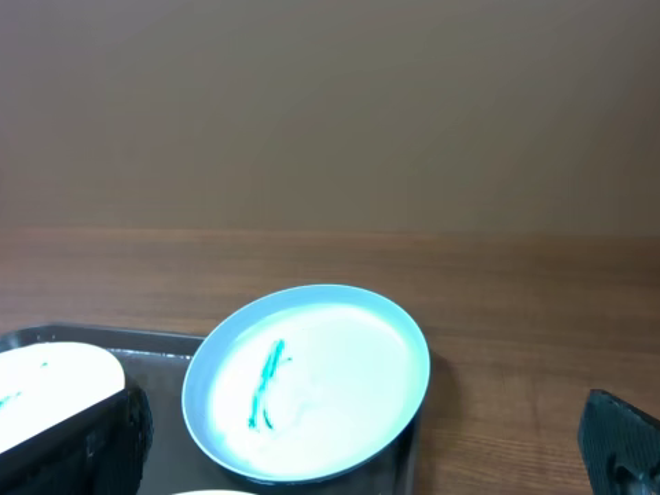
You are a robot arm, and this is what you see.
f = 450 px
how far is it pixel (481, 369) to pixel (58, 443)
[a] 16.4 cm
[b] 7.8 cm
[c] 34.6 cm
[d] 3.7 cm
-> c
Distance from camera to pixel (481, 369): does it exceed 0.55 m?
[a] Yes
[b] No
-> b
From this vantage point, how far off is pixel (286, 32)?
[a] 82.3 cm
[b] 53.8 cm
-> b
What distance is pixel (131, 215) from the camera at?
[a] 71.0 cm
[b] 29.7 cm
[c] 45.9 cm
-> a
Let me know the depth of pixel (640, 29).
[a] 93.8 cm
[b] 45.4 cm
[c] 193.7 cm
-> b
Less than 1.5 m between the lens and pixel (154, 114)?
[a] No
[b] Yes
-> b
